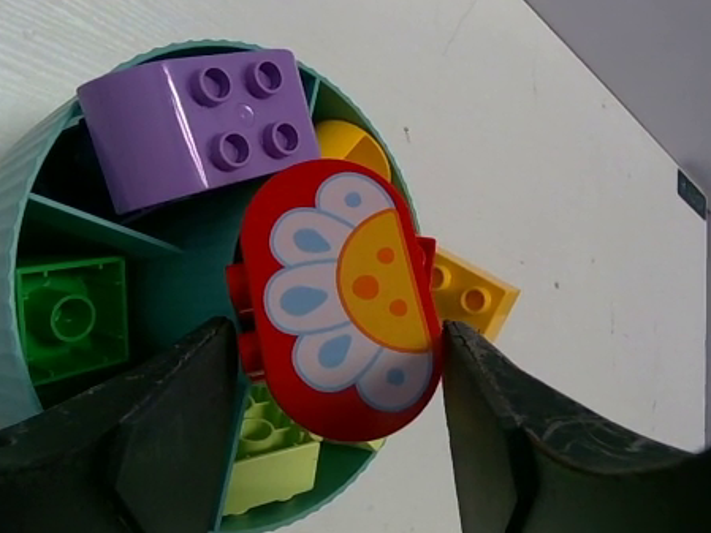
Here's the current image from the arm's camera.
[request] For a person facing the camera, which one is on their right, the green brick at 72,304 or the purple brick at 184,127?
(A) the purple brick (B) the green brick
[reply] (B) the green brick
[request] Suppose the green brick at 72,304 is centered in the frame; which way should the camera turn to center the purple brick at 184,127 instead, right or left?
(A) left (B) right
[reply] (B) right
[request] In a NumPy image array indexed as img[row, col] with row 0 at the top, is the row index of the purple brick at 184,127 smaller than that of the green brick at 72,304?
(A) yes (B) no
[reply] (A) yes
